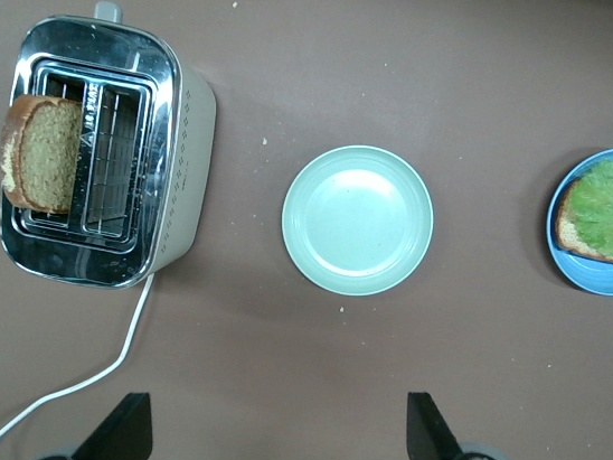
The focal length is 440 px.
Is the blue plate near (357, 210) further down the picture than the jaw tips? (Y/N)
N.
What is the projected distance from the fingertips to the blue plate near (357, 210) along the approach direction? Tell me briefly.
That'd be 42.8 centimeters.
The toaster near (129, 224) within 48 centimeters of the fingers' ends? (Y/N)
Y
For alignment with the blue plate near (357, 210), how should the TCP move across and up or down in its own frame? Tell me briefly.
Shift 7.6 centimeters right and 6.0 centimeters up.
